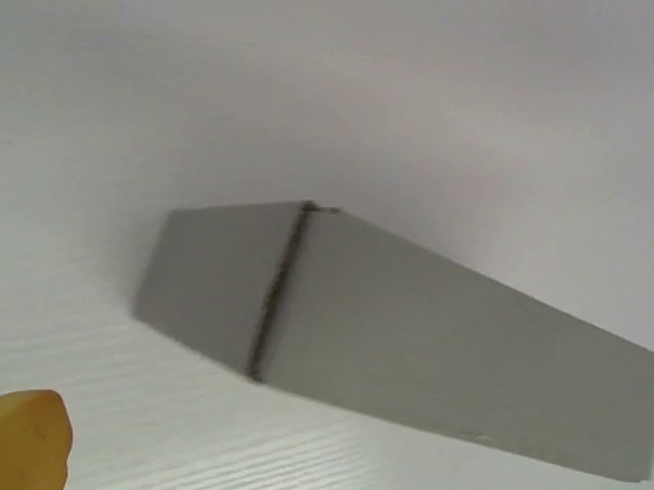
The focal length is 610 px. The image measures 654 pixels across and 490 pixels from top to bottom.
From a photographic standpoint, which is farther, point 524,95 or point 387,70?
point 524,95

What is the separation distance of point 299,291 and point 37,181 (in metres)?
0.115

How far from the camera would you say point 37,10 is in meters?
0.194

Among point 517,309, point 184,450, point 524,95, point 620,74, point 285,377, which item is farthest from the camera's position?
point 620,74

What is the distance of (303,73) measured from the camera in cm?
24.6

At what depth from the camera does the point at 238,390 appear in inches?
9.34

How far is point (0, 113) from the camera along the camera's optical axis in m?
0.191

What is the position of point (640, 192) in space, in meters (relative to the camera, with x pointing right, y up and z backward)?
(0.199, 0.033, -0.374)

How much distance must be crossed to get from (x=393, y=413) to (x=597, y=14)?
309 millimetres

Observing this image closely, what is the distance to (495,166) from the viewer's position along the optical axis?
30.7cm

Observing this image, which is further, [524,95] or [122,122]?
[524,95]

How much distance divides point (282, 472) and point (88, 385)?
0.085 metres

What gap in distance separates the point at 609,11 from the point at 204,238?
306mm

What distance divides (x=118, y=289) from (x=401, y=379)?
0.114 meters

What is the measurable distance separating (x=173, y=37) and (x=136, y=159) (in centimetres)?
4.7

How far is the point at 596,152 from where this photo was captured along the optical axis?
1.148ft

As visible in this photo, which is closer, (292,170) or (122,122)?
(122,122)

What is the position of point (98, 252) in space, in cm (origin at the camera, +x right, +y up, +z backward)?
(-7.7, -0.2, -20.8)

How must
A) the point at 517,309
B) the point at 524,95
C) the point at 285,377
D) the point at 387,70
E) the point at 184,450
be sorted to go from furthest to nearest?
the point at 524,95 > the point at 387,70 > the point at 184,450 > the point at 517,309 > the point at 285,377

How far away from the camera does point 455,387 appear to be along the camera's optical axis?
0.153m

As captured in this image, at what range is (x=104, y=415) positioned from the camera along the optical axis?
21.2 centimetres

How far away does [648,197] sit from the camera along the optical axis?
1.245 feet

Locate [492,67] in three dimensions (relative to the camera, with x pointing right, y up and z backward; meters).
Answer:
(0.085, 0.091, -0.303)
